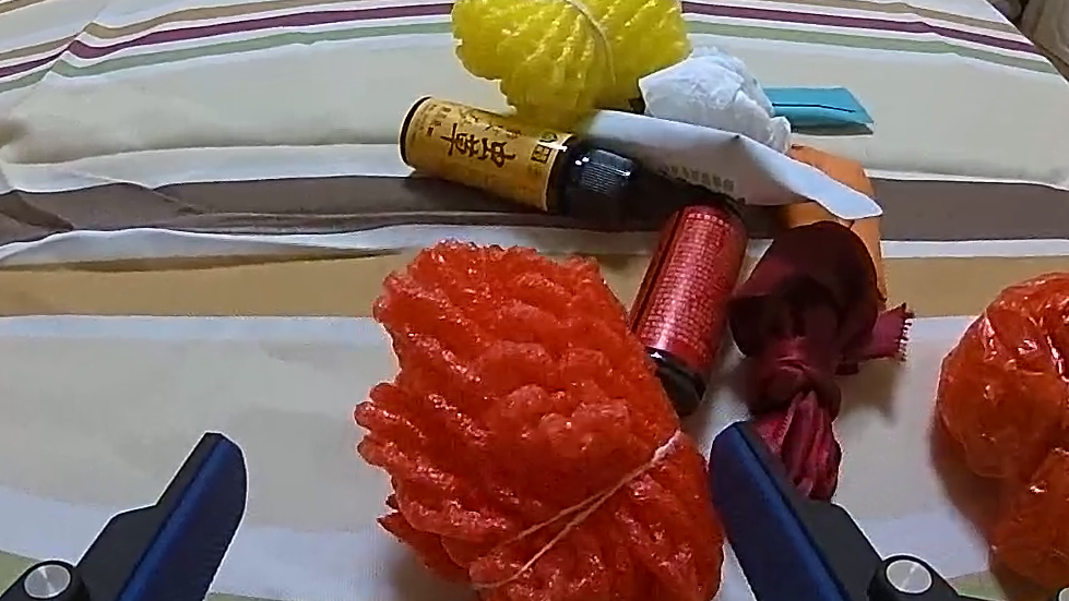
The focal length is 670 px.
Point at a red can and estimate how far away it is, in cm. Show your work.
Position in the image: (699, 257)
Endpoints: (641, 287), (726, 316)
Apparent span = sqrt((726 - 641)^2 + (316 - 287)^2) = 90 px
Actual span ≈ 2.1 cm
Depth = focal length * actual span / apparent span = 670 * 2.1 / 90 = 15.6 cm
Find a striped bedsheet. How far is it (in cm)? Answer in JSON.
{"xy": [117, 218], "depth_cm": 20.5}
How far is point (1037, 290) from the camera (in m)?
0.118
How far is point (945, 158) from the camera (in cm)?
20.7
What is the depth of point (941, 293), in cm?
16.7
